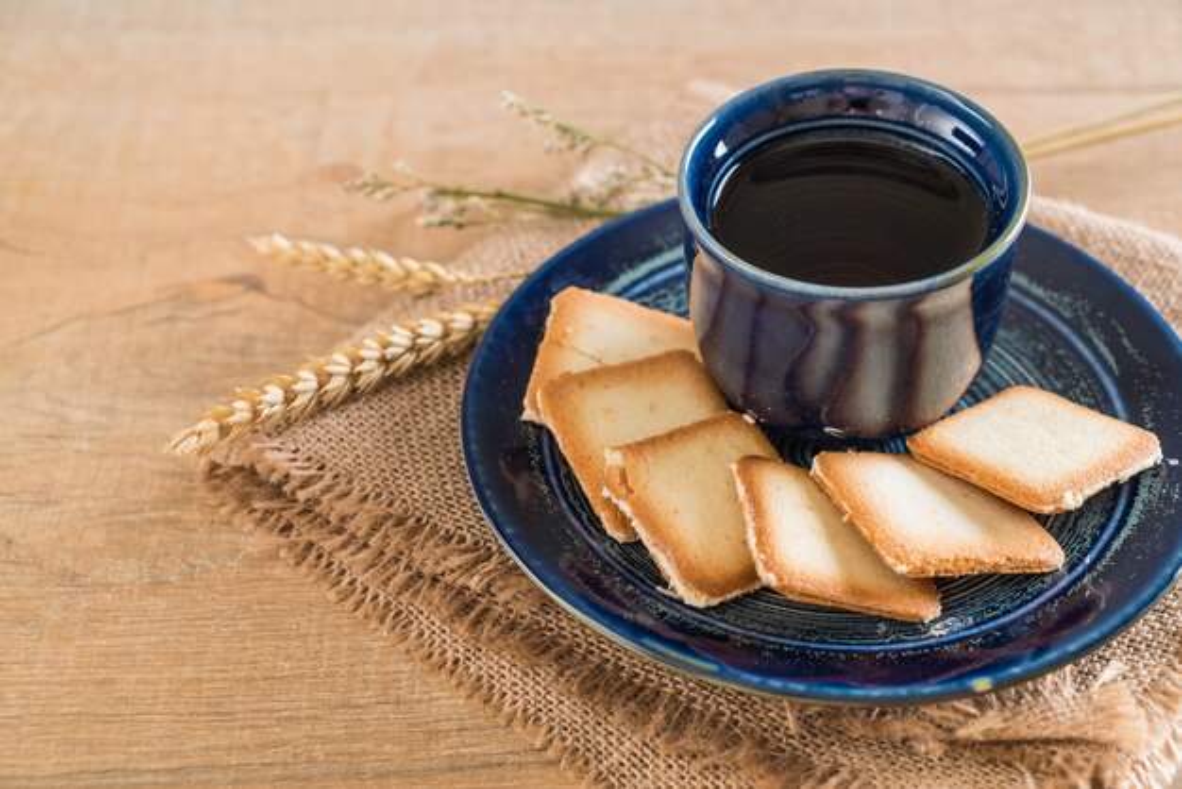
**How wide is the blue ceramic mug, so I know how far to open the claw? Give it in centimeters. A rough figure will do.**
9 centimetres

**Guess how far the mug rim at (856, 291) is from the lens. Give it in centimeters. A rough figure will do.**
46 centimetres

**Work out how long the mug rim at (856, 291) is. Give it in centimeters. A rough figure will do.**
8 centimetres

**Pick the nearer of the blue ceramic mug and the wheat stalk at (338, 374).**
the blue ceramic mug

